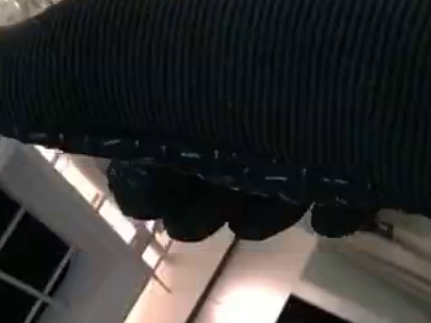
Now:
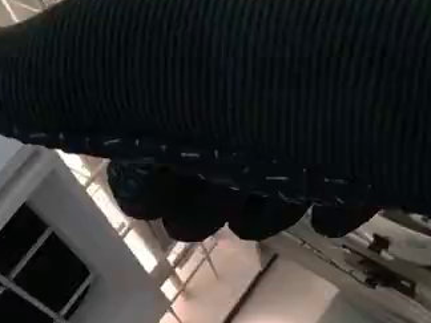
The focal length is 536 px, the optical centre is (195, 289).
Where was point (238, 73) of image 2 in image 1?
on the gripper
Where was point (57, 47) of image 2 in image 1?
on the gripper
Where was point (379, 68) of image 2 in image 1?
on the gripper
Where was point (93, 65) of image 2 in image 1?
on the gripper
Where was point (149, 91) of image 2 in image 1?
on the gripper
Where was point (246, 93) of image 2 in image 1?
on the gripper
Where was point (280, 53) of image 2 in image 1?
on the gripper
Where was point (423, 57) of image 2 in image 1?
on the gripper
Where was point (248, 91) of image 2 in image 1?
on the gripper
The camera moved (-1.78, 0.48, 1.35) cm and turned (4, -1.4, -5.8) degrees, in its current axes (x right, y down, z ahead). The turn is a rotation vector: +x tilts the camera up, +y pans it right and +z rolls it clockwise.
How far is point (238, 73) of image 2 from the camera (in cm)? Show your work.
Same point in image 1: it moves with the camera, so can't triangulate
Depth by eye ≈ 6.4 cm
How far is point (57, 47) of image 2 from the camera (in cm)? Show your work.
Same point in image 1: it moves with the camera, so can't triangulate
Depth by eye ≈ 7.5 cm
